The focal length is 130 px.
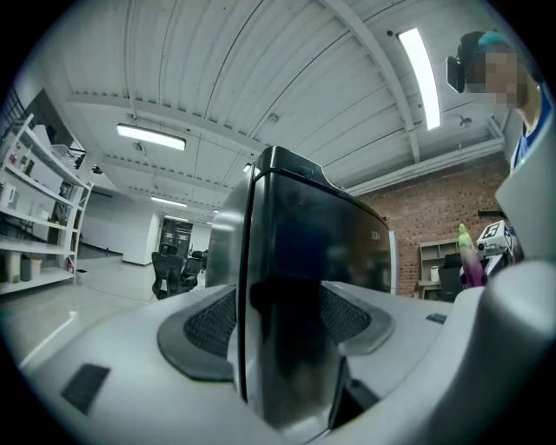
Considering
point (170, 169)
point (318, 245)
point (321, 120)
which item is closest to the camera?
point (318, 245)

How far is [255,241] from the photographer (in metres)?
0.11

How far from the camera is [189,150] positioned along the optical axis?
209.0 centimetres

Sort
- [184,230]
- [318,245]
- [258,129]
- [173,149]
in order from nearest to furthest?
[318,245] → [258,129] → [173,149] → [184,230]

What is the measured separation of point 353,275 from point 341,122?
2.14m

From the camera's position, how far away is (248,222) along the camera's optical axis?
0.12 meters

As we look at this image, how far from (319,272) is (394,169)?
3408 mm

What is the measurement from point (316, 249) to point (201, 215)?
5.42 metres

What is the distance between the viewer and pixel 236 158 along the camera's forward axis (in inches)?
94.54

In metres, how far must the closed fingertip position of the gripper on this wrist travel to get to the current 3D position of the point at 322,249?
0.04

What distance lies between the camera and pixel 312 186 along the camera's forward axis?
0.13m

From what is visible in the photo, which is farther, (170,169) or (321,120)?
(170,169)

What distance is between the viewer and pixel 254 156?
2361mm

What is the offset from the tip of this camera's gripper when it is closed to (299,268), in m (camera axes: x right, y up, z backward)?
(0.007, 0.017, 0.013)

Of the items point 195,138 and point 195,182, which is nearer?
point 195,138

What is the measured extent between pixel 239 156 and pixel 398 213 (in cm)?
327.9

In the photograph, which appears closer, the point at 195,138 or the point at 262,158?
the point at 262,158

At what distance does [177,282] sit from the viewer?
4.890ft

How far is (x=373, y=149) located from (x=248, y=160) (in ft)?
7.73

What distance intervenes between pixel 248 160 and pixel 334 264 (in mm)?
2738

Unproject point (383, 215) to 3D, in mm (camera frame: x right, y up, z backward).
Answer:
(2106, 90, -2256)

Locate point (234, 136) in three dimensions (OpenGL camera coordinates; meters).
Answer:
(-0.688, 1.270, -1.742)

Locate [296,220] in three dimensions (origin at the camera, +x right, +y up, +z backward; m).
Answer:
(0.015, 0.000, -0.111)

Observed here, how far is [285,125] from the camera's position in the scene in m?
1.67

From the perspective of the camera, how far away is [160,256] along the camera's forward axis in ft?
4.61

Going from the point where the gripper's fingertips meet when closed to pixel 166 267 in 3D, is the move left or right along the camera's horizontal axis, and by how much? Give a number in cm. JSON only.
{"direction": "left", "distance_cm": 157.7}

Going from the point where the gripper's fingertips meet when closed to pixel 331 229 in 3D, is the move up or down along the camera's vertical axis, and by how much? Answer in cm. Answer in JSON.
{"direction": "up", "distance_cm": 4.4}
